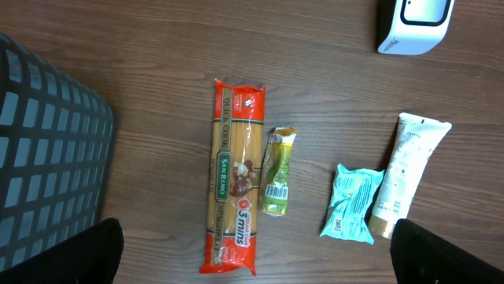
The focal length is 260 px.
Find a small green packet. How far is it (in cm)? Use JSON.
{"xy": [277, 171], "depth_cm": 38.8}
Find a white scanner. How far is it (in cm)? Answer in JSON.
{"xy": [413, 23], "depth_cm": 39.3}
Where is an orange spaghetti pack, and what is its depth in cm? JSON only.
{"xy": [235, 185], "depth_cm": 40.2}
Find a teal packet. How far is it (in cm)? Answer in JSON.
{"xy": [352, 202], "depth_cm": 42.1}
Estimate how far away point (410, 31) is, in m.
0.40
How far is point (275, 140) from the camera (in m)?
0.41
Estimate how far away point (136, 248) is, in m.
0.43
